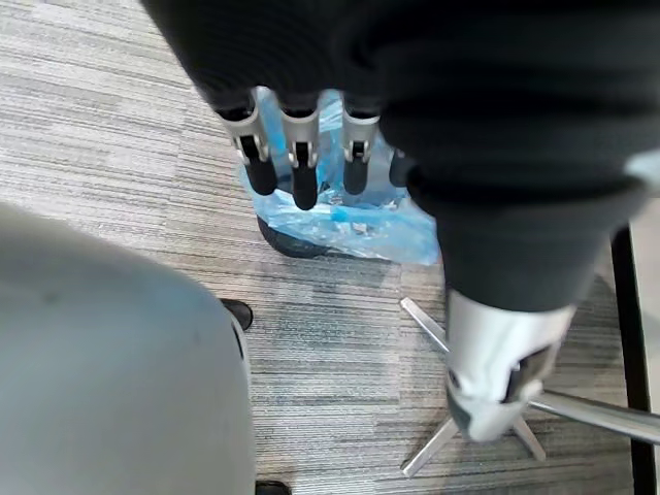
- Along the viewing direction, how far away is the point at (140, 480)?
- Around 9 cm.
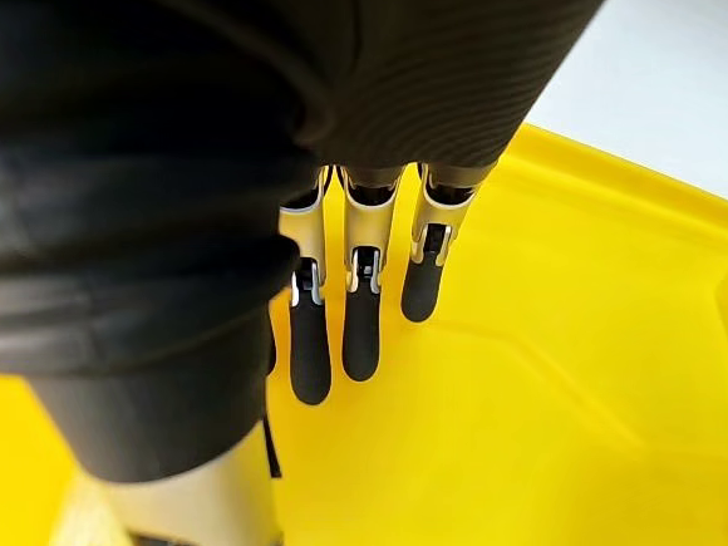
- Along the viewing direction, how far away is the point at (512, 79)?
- Around 7 cm.
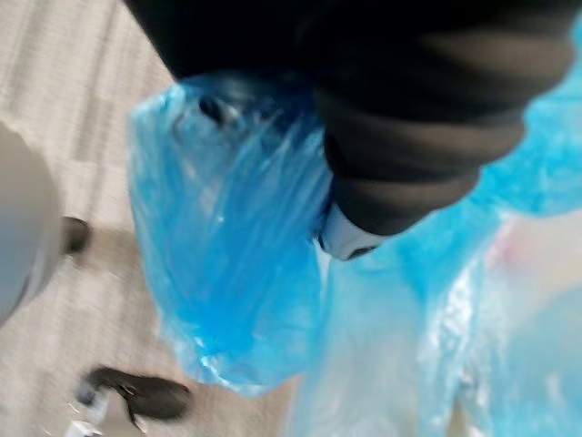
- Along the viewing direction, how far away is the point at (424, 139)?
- Around 5 cm.
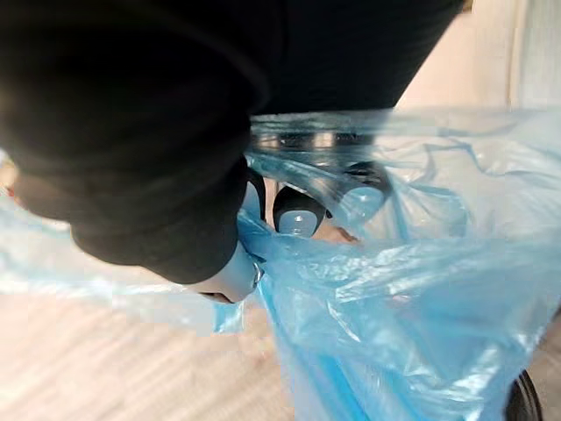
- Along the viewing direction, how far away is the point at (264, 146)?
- Around 9 cm.
